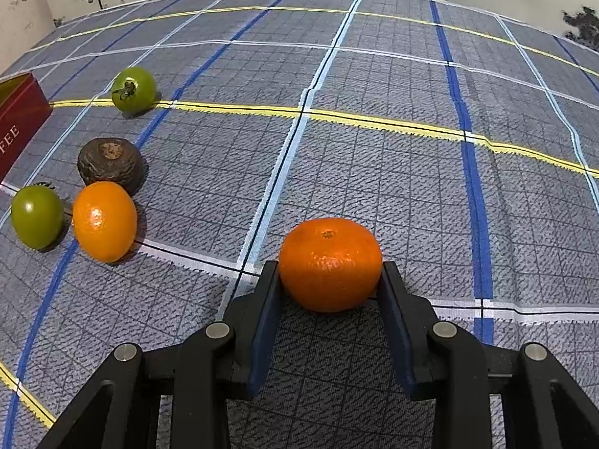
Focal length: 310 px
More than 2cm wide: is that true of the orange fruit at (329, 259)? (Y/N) Y
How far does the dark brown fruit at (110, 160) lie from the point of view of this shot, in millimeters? 142
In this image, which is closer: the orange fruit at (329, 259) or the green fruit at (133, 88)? orange fruit
